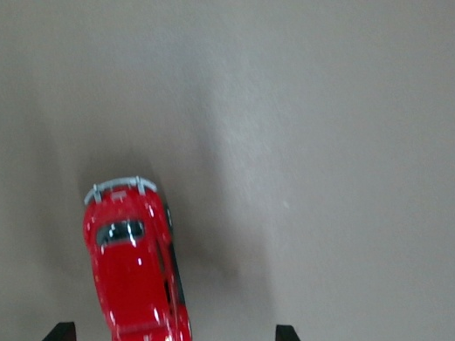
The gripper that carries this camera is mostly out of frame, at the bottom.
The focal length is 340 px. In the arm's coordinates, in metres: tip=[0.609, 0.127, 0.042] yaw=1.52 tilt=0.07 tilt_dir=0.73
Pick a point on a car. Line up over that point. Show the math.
Car: pixel (127, 220)
Going straight down, the gripper lands at: (179, 318)
Error right in the picture ≈ -0.024 m
Error up in the picture ≈ 0.055 m
Picture right, in the arm's axes = (cos(yaw), sin(yaw)) = (cos(1.52), sin(1.52)) = (0.051, 0.999)
Picture up, in the arm's axes = (-sin(yaw), cos(yaw)) = (-0.999, 0.051)
Move = error right * picture right + error up * picture up = -0.024 * (0.051, 0.999) + 0.055 * (-0.999, 0.051) = (-0.056, -0.021) m
Target = tip + move = (0.609, 0.127) + (-0.056, -0.021) = (0.553, 0.106) m
Distance to move = sqrt((-0.056)^2 + (-0.021)^2) = 0.060 m
Lined up already (within 0.02 m)? 0.060 >= 0.02, so no
